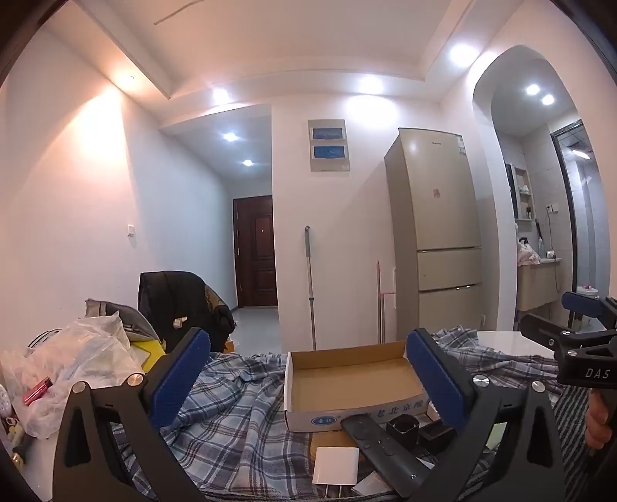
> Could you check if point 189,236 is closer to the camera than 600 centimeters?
Yes.
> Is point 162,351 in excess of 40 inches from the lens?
No.
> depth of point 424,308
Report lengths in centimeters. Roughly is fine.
Looks like 134 centimeters.
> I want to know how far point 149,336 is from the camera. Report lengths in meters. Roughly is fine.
Depth: 0.48 meters.
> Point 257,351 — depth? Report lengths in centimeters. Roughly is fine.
Its depth is about 234 centimeters.
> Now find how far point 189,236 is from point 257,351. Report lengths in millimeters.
roughly 1693 millimeters
